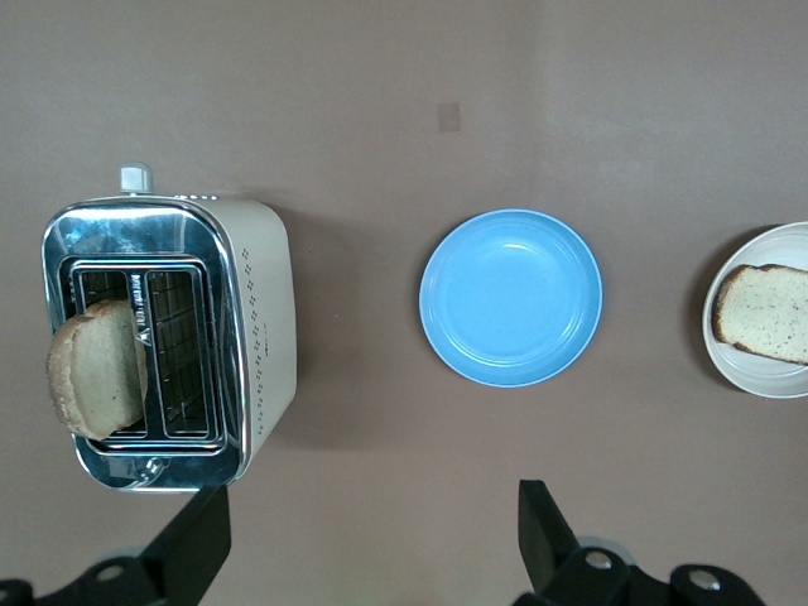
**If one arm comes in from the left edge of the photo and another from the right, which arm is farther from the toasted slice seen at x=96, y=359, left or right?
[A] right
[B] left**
[A]

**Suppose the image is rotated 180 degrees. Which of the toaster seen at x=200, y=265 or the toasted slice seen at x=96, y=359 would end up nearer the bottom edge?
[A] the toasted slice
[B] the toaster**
[B]

